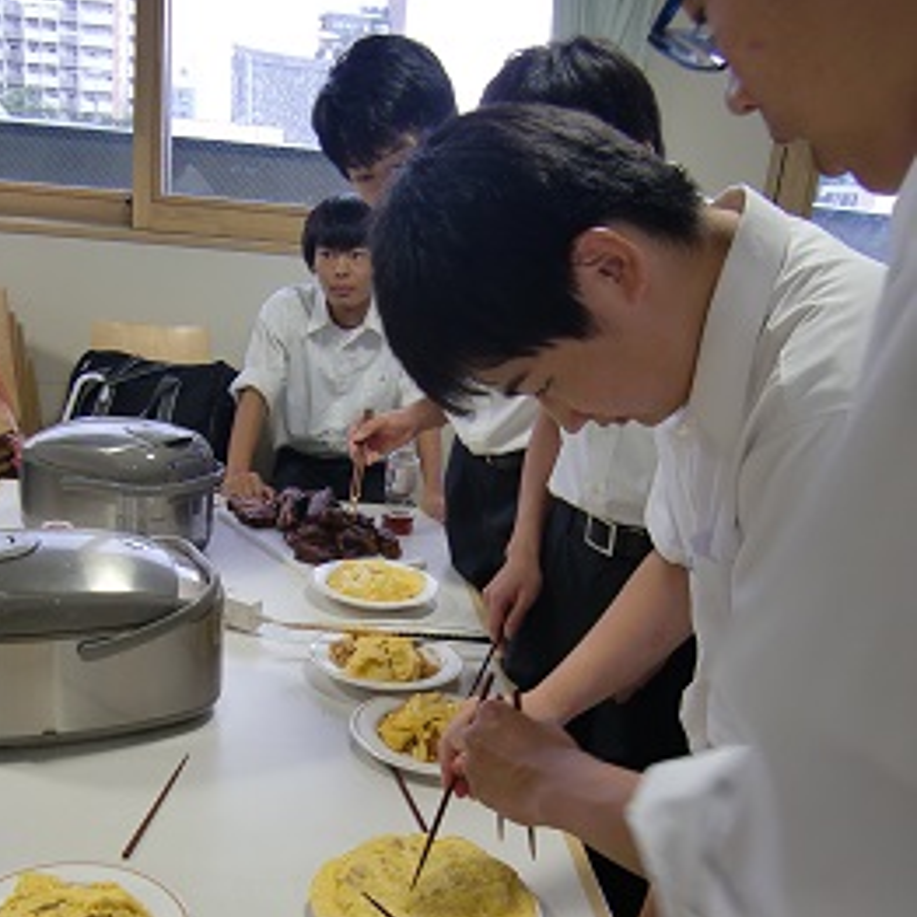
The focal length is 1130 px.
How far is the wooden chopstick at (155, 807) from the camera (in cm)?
123.7
